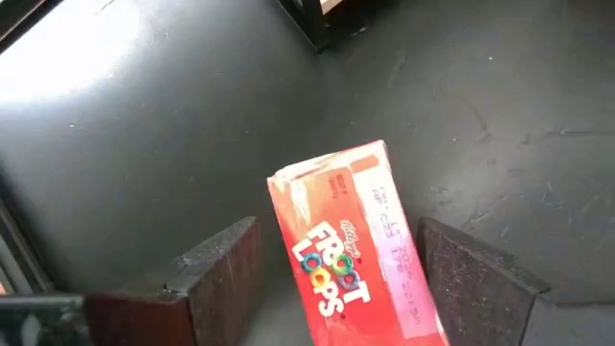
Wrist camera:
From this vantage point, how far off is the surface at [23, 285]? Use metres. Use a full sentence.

The surface at [23, 285] has a depth from the camera of 0.244 metres.

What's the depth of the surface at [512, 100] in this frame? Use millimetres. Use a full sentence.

The z-distance from the camera to the surface at [512, 100] is 216 millimetres.

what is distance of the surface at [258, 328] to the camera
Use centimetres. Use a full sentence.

In this image, the depth of the surface at [258, 328] is roughly 22.7 centimetres.

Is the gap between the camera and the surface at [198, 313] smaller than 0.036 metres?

no

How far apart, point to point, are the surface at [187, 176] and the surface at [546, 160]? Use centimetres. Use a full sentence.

A string stretched from the surface at [187, 176] to the surface at [546, 160] would measure 25.9 centimetres.

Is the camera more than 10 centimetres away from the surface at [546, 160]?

yes

